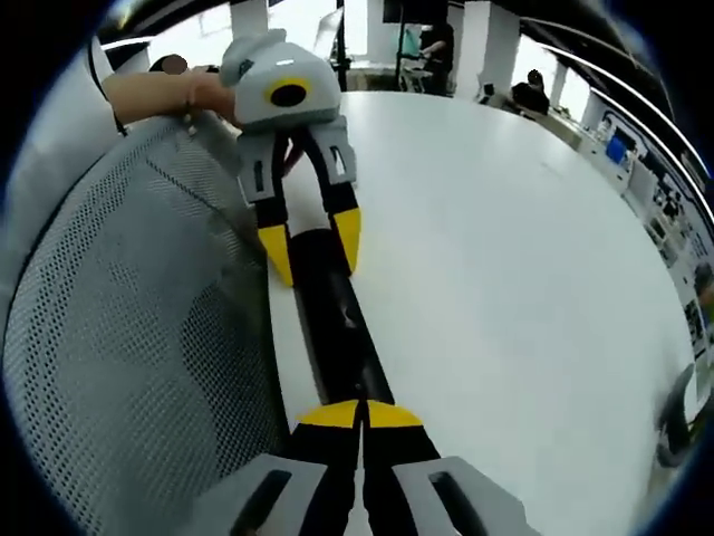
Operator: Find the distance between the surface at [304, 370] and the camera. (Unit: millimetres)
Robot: Approximately 148 millimetres
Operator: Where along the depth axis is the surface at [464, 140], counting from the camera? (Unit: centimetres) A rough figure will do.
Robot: Approximately 37 centimetres
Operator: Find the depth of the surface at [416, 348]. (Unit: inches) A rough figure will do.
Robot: Approximately 6 inches
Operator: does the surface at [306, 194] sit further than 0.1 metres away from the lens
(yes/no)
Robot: Yes
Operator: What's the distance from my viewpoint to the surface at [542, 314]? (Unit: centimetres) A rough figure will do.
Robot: Approximately 17 centimetres
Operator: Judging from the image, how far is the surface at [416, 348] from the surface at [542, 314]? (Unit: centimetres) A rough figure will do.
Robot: Approximately 13 centimetres
